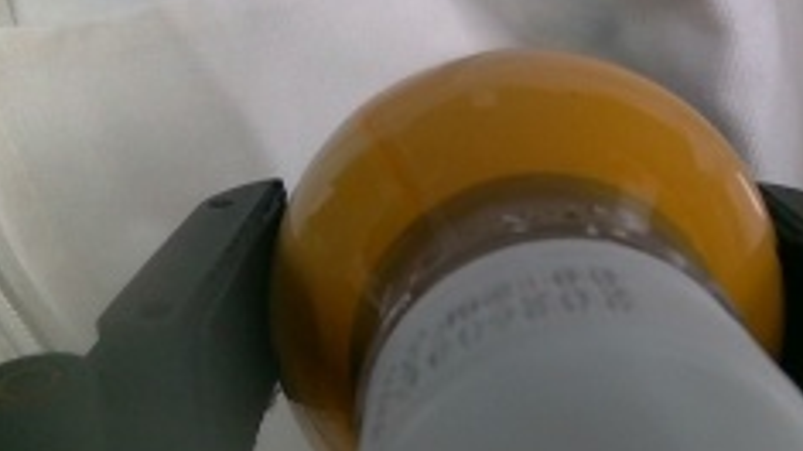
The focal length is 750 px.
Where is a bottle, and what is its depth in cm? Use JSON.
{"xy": [565, 425], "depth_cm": 5.2}
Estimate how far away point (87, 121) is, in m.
0.19
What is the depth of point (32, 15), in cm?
19.6
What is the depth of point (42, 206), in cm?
17.1
